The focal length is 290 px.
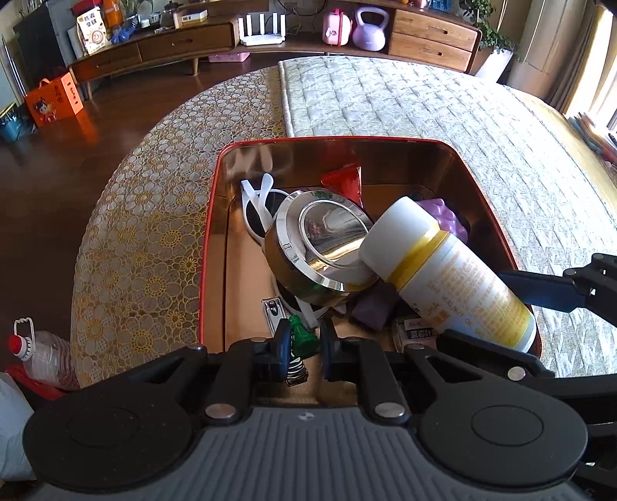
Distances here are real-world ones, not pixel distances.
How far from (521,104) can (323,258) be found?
0.621 m

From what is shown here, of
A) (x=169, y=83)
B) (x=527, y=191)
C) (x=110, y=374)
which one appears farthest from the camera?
(x=169, y=83)

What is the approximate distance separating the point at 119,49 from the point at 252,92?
5.246 ft

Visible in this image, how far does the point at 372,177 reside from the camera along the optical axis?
23.4 cm

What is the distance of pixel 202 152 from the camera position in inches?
11.28

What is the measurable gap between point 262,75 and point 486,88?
443 millimetres

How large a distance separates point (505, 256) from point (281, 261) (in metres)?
0.141

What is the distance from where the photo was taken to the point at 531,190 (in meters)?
0.274

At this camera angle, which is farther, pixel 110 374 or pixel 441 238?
pixel 110 374

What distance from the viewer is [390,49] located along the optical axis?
4.009ft

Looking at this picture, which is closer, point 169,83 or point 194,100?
point 194,100

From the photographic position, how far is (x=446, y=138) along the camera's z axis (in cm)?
30.9

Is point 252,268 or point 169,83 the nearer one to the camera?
point 252,268

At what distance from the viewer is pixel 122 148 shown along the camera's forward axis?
3.520ft

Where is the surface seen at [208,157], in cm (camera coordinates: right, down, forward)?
(-10.2, -10.5, 28.1)

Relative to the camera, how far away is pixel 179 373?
2.93 inches

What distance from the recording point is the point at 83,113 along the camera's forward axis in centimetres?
128.8

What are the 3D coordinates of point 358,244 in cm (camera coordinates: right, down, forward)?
(2.9, -0.7, 15.8)

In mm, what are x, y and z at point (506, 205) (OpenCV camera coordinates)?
(219, -56, 256)

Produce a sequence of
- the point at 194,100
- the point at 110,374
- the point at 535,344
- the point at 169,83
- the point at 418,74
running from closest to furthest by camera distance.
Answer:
the point at 535,344
the point at 110,374
the point at 194,100
the point at 418,74
the point at 169,83

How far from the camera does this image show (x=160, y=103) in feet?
4.092

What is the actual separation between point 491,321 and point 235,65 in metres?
1.859

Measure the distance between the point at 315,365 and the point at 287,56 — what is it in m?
1.857
